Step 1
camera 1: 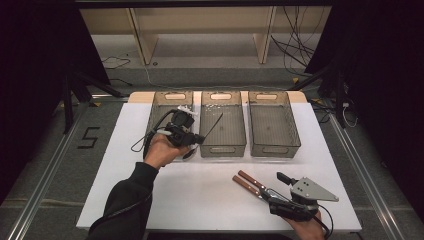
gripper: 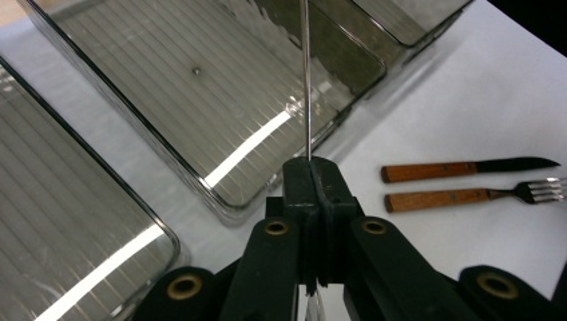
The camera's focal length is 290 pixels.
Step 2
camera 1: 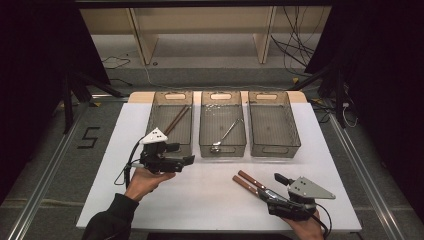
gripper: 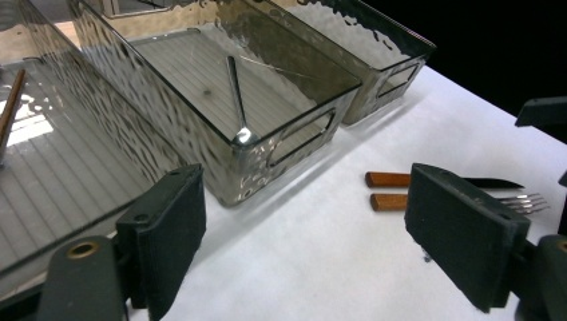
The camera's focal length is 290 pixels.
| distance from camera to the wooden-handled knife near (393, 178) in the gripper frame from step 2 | 292mm |
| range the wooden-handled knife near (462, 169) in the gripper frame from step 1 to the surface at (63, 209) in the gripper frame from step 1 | 334mm |
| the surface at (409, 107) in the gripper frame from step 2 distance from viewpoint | 405mm |
